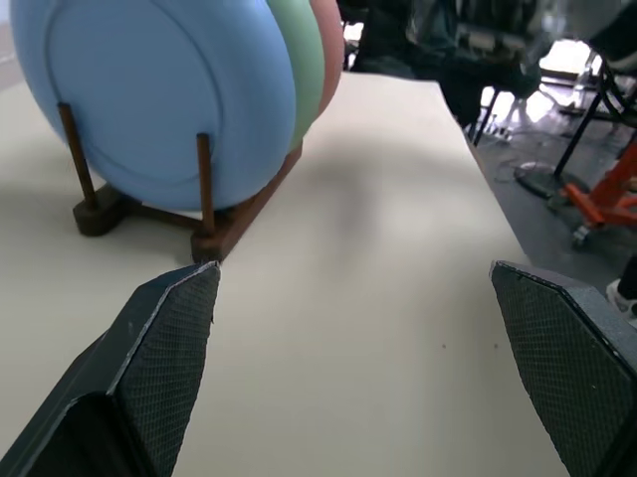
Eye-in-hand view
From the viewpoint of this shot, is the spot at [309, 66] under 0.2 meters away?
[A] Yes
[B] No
[B]
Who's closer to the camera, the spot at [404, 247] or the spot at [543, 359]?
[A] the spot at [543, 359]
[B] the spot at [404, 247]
[A]
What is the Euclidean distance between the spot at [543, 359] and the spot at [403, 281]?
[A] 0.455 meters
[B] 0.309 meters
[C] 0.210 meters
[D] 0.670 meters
[C]
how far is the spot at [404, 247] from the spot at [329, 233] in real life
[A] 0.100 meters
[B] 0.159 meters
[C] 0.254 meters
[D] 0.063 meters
[D]
